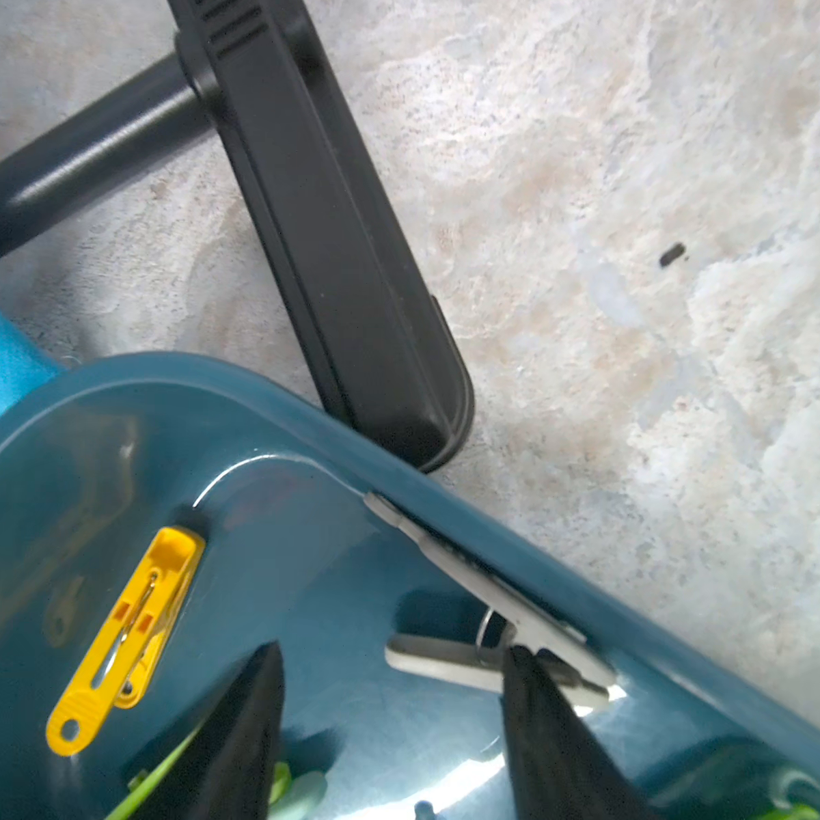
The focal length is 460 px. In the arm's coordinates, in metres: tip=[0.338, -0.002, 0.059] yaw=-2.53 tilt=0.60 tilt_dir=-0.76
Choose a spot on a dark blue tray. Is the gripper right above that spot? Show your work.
Dark blue tray: pixel (270, 398)
Going straight down, the gripper lands at: (422, 611)
Gap right in the picture ≈ -0.021 m
Gap up in the picture ≈ 0.052 m
Picture right, in the arm's axes = (cos(yaw), sin(yaw)) = (cos(-2.53), sin(-2.53)) = (-0.819, -0.574)
Picture up, in the arm's axes = (-sin(yaw), cos(yaw)) = (0.574, -0.819)
Move = gap right · picture right + gap up · picture up = -0.021 · (-0.819, -0.574) + 0.052 · (0.574, -0.819) = (0.047, -0.031) m
New position = tip + move = (0.338, -0.002) + (0.047, -0.031) = (0.385, -0.033) m
Distance to move = √(0.047² + (-0.031)²) = 0.056 m
Lined up (within 0.02 m)? 0.056 ≥ 0.02, so no
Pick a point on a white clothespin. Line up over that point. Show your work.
White clothespin: pixel (447, 663)
Going straight down, the gripper lands at: (422, 611)
Gap right in the picture ≈ 0.008 m
Gap up in the picture ≈ -0.008 m
Picture right, in the arm's axes = (cos(yaw), sin(yaw)) = (cos(-2.53), sin(-2.53)) = (-0.819, -0.574)
Picture up, in the arm's axes = (-sin(yaw), cos(yaw)) = (0.574, -0.819)
Move = gap right · picture right + gap up · picture up = 0.008 · (-0.819, -0.574) + (-0.008) · (0.574, -0.819) = (-0.011, 0.002) m
New position = tip + move = (0.338, -0.002) + (-0.011, 0.002) = (0.327, 0.000) m
Distance to move = √((-0.011)² + 0.002²) = 0.011 m
Lined up already (within 0.02 m)? 0.011 < 0.02, so yes
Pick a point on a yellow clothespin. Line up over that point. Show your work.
Yellow clothespin: pixel (123, 639)
Going straight down, the gripper lands at: (422, 611)
Gap right in the picture ≈ -0.083 m
Gap up in the picture ≈ -0.005 m
Picture right, in the arm's axes = (cos(yaw), sin(yaw)) = (cos(-2.53), sin(-2.53)) = (-0.819, -0.574)
Picture up, in the arm's axes = (-sin(yaw), cos(yaw)) = (0.574, -0.819)
Move = gap right · picture right + gap up · picture up = -0.083 · (-0.819, -0.574) + (-0.005) · (0.574, -0.819) = (0.065, 0.052) m
New position = tip + move = (0.338, -0.002) + (0.065, 0.052) = (0.403, 0.050) m
Distance to move = √(0.065² + 0.052²) = 0.083 m
Lined up already (within 0.02 m)? 0.083 ≥ 0.02, so no
